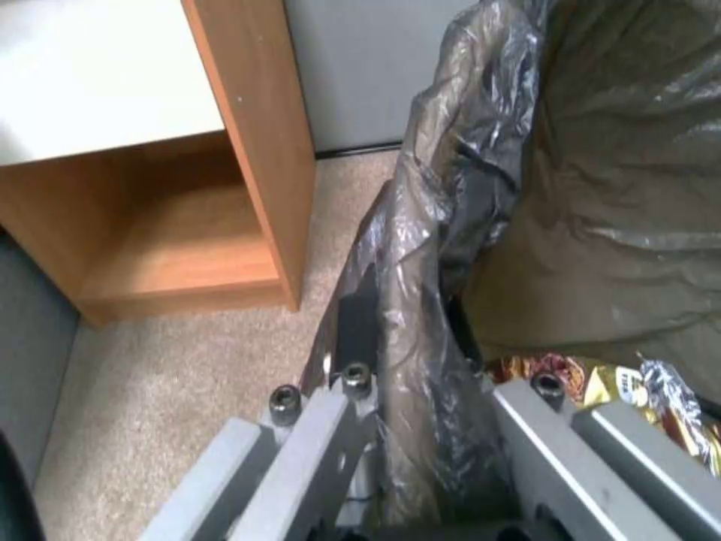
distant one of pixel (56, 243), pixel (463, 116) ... pixel (56, 243)
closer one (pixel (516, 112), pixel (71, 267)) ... pixel (516, 112)
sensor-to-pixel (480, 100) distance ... 5.1 inches
